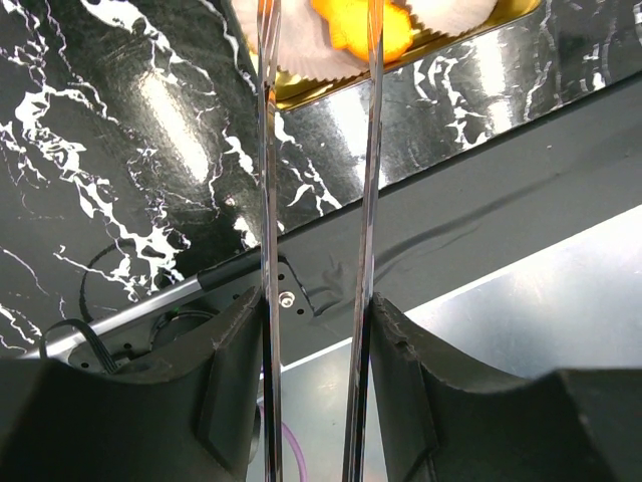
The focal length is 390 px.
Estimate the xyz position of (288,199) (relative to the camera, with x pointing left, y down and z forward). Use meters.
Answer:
(0.026, -0.035, 0.302)

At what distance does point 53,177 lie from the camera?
262 mm

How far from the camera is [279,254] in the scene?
0.320m

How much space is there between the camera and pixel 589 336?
0.442 meters

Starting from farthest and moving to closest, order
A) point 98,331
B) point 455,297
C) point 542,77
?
point 455,297 > point 98,331 > point 542,77

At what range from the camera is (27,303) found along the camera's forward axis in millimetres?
300

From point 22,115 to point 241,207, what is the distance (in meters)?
0.147

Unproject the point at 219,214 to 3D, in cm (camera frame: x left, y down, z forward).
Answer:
(7.8, -2.3, 29.7)

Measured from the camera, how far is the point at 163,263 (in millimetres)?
307

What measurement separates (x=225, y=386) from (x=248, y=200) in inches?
8.78

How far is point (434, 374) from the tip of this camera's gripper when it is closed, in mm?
83

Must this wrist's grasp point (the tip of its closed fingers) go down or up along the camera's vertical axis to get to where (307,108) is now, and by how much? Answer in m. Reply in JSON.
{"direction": "up", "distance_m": 0.114}

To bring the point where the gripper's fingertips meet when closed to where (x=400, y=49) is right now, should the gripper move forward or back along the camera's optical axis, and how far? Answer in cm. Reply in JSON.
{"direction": "forward", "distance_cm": 8.1}

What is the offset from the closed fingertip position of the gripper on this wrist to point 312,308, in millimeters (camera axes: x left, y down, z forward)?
(7, 38, 201)

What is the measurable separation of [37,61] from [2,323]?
7.99 inches

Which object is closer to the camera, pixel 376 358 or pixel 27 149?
pixel 376 358

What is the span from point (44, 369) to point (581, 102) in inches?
14.97

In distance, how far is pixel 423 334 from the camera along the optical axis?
9.7cm

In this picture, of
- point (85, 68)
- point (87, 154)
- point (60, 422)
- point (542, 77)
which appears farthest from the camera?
point (542, 77)

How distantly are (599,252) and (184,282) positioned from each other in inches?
15.50

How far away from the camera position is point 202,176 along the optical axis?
11.06 inches

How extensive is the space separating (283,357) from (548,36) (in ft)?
1.112

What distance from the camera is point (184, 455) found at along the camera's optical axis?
0.212 feet

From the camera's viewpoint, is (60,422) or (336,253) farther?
(336,253)

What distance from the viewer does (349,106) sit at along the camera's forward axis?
0.278 metres

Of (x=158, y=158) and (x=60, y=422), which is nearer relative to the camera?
(x=60, y=422)

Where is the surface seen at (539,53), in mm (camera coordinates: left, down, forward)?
(-160, -141, 285)
